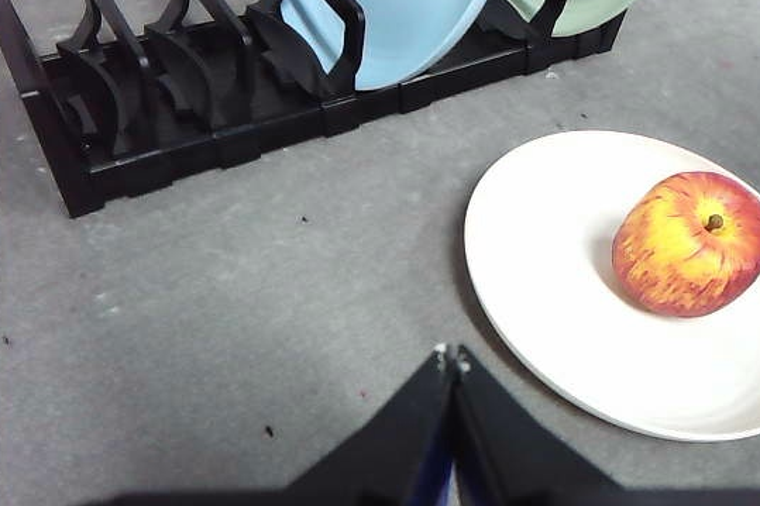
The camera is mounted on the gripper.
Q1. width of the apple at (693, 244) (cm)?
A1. 7.6 cm

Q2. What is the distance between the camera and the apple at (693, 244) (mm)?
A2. 302 mm

